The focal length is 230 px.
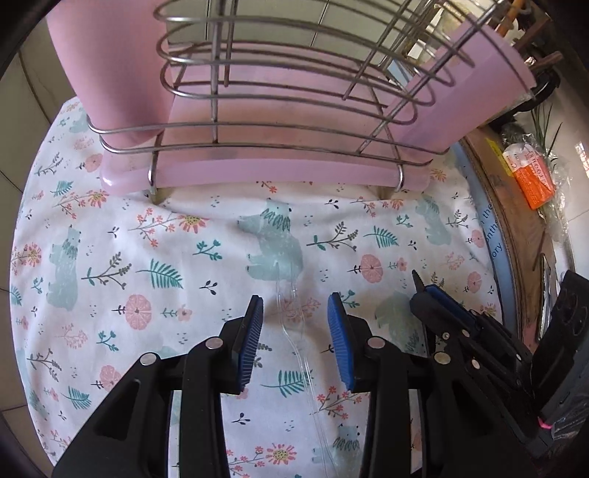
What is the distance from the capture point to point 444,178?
0.675ft

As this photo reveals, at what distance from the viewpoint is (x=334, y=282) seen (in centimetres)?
15.1

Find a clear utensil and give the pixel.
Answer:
(294, 331)

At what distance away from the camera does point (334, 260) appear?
0.511 feet

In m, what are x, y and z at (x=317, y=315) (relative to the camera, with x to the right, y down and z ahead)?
(0.015, 0.047, 0.141)

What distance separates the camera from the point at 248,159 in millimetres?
125

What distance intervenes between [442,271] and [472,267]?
0.047 m

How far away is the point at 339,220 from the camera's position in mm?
167

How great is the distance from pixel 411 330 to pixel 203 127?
0.681 feet

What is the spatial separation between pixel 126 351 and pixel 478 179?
429 mm

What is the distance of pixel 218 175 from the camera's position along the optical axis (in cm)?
12.6

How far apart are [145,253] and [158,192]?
45 mm

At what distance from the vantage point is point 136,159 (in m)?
0.105

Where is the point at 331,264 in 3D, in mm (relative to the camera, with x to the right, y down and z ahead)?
(25, 15, 154)

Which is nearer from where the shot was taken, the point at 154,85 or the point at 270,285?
the point at 154,85

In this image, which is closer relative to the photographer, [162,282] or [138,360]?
[138,360]

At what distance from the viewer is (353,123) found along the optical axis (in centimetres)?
15.8

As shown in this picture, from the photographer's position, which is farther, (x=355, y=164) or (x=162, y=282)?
(x=355, y=164)
